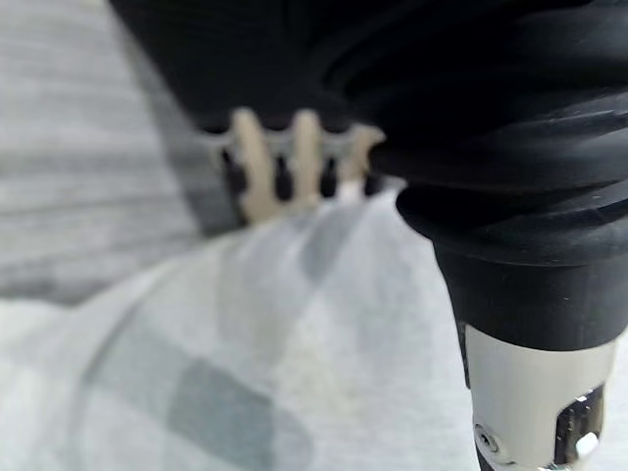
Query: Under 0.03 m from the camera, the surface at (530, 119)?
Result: No.
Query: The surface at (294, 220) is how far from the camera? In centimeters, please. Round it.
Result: 15
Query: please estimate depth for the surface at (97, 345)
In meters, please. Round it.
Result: 0.14
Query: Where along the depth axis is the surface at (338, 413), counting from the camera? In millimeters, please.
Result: 105
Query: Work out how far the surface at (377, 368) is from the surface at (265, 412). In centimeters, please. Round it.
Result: 4
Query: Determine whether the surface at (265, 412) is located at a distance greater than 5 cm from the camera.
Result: Yes.
